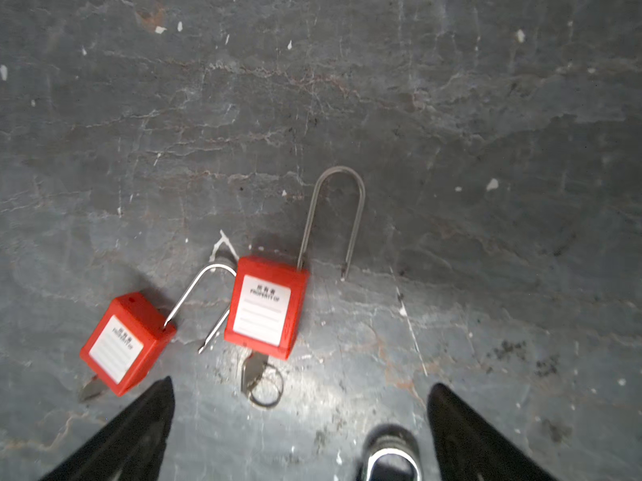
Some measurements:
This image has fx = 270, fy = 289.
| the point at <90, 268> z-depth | 7.1 in |
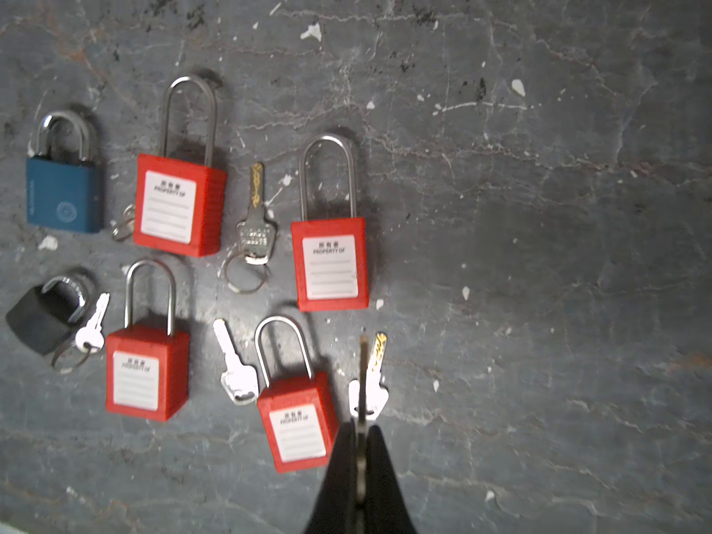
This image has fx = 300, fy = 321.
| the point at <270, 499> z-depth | 8.0 in |
